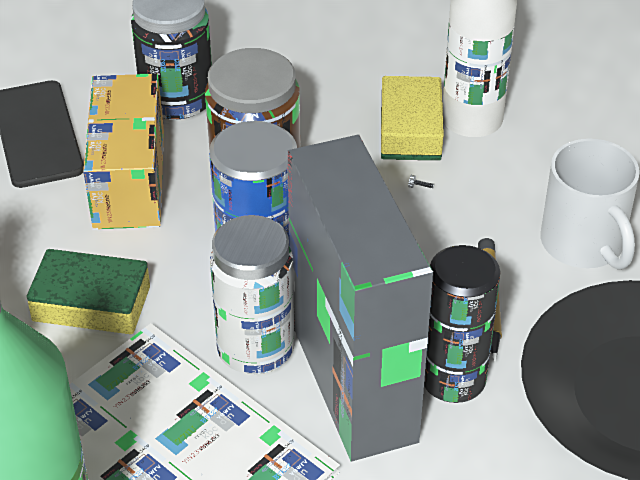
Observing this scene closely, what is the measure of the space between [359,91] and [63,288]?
1.280ft

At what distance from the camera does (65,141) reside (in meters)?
1.359

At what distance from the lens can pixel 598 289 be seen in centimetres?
120.4

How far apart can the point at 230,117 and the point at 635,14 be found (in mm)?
505

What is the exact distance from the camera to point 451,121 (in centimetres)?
137.4

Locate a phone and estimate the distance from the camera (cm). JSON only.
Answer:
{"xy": [38, 135], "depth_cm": 136.5}

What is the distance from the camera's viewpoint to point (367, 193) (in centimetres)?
103.5

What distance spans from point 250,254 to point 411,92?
1.155 feet

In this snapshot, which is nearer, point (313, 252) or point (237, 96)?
point (313, 252)

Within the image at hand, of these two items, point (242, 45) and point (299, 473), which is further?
point (242, 45)

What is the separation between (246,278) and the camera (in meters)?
1.085

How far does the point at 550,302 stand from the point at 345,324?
0.898 ft

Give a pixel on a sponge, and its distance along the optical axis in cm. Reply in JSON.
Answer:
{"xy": [411, 118], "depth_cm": 134.5}

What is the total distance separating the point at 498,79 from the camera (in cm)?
133.2

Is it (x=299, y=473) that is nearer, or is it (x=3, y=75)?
(x=299, y=473)

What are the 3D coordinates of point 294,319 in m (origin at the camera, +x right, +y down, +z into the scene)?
(-0.021, 0.066, 1.191)

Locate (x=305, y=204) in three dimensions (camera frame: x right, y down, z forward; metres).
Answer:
(-0.011, -0.026, 1.052)

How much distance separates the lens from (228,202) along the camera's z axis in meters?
1.205

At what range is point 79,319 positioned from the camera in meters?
1.195
